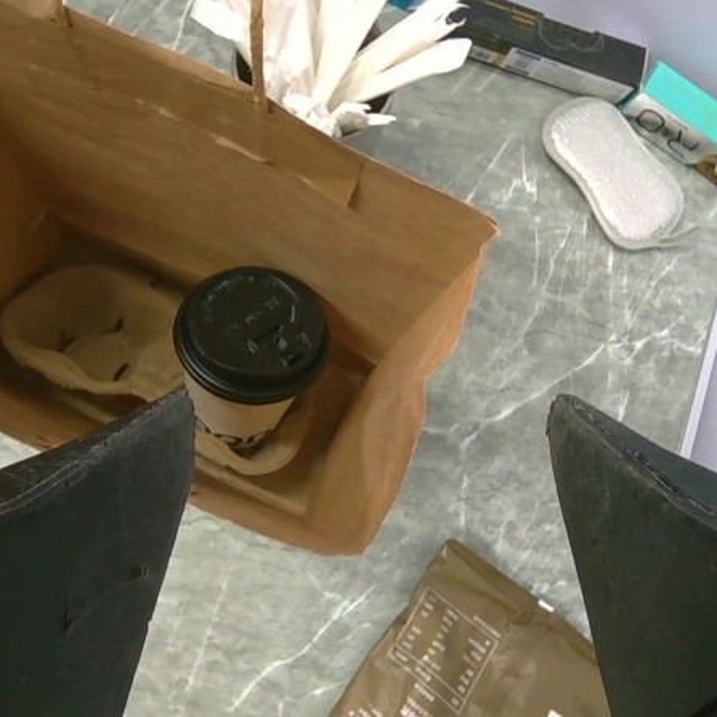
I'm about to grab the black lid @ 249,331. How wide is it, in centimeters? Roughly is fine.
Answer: Somewhere near 9 cm.
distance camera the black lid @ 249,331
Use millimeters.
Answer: I'd say 357 mm.
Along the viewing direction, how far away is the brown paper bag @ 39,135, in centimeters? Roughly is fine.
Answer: About 32 cm from the camera.
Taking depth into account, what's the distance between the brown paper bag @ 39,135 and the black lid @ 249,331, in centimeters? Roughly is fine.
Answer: My estimate is 15 cm.
